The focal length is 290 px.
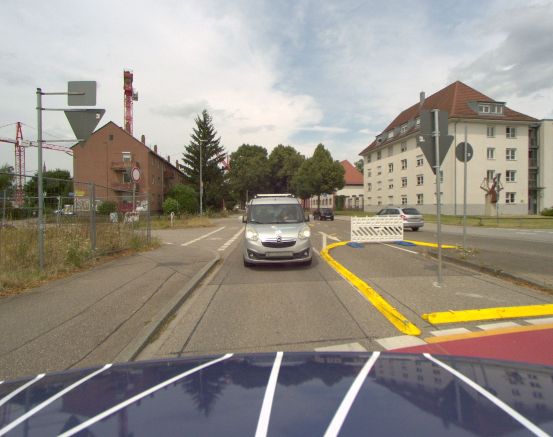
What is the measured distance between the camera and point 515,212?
1373 inches

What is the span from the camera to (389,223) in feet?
36.1

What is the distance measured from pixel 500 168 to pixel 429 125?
38513 mm

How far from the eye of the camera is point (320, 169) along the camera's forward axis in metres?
43.0

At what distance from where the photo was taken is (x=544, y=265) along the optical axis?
22.0 feet

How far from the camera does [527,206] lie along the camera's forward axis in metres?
35.1

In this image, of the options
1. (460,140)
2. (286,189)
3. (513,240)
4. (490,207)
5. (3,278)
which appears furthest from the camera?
(286,189)

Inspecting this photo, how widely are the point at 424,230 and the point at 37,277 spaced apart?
58.1 ft

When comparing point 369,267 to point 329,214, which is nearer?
point 369,267

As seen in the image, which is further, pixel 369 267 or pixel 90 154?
pixel 90 154

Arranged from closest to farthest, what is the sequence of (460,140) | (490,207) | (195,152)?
(490,207), (460,140), (195,152)

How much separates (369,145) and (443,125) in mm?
54044

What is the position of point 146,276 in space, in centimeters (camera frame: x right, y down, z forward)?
(-291, 129, 646)

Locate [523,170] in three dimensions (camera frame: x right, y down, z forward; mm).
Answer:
(30646, -6019, 34792)

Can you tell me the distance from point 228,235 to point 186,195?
29.6 metres

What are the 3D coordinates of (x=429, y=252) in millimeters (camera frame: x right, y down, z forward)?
(5009, 1101, 9307)

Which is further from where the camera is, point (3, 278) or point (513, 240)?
point (513, 240)

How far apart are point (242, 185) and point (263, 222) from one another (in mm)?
53718

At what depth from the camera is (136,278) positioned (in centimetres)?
628

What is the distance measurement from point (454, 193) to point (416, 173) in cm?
762

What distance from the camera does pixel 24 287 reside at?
16.8 ft

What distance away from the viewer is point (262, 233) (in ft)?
23.0

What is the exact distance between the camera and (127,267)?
7.36 metres
